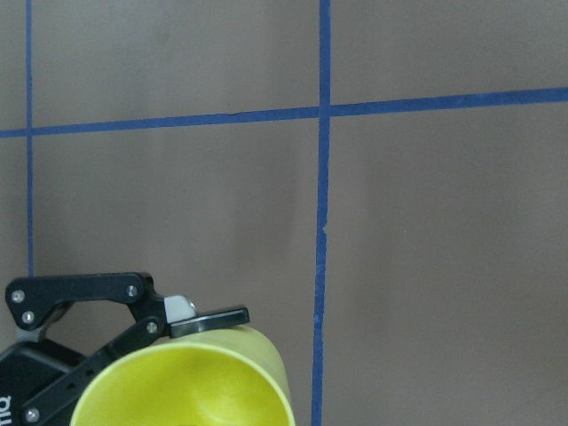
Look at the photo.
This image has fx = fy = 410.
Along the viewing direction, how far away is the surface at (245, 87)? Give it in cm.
39 cm

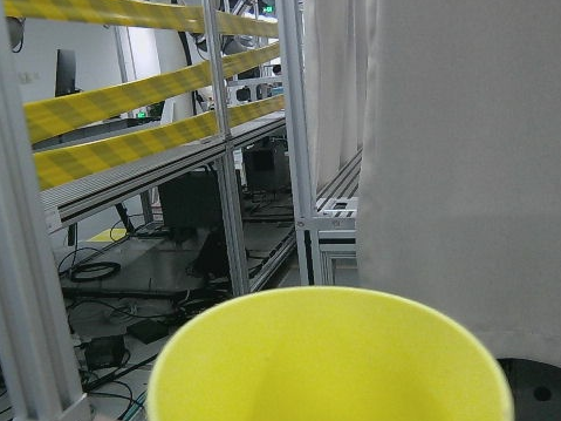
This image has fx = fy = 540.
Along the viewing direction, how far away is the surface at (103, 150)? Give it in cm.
146 cm

